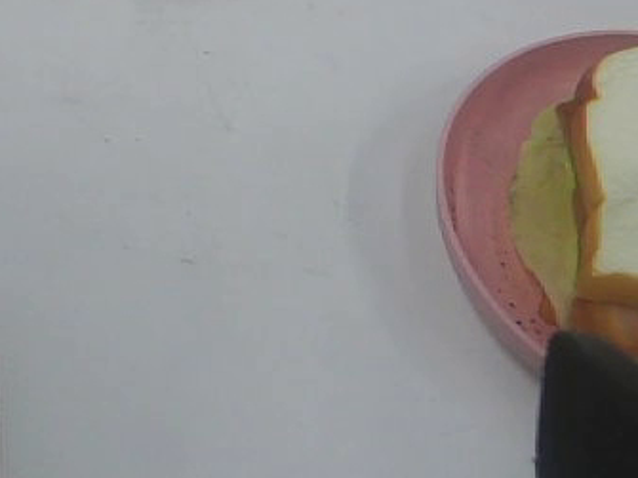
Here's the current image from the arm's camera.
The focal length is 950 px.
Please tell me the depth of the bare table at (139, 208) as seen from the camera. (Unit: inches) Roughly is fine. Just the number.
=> 17
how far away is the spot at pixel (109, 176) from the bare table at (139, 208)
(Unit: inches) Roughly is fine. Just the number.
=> 1
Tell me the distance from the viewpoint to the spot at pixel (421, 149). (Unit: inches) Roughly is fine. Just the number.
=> 18
